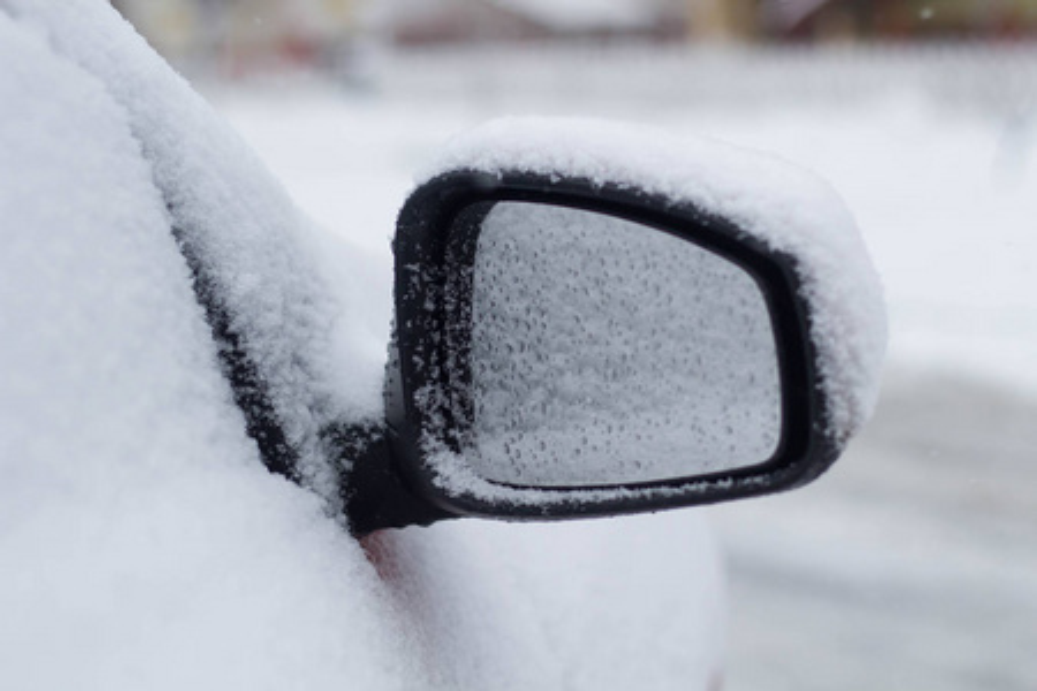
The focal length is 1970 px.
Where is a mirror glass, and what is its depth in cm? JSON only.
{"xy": [614, 353], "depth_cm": 97.0}
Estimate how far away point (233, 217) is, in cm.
99.2
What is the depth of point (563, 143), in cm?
90.4
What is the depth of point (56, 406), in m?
0.908
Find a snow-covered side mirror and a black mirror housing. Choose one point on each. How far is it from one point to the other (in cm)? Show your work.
Snow-covered side mirror: at (616, 328), depth ≈ 96.8 cm
Black mirror housing: at (450, 348), depth ≈ 95.9 cm
Offset in the image plane ≈ 8.2 cm
Depth offset = 96.8 − 95.9 = 0.9 cm
Distance = √(offset in the image plane² + depth offset²) = √(8.2² + 0.9²) = 8.2 cm
